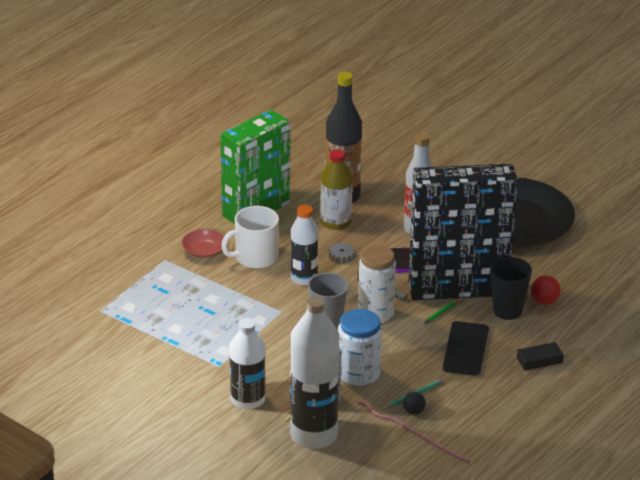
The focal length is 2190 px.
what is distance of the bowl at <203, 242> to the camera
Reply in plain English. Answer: 14.9 feet.
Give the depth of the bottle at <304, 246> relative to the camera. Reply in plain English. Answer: About 14.4 feet.
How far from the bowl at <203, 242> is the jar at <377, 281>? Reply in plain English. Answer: Estimated: 1.5 feet.
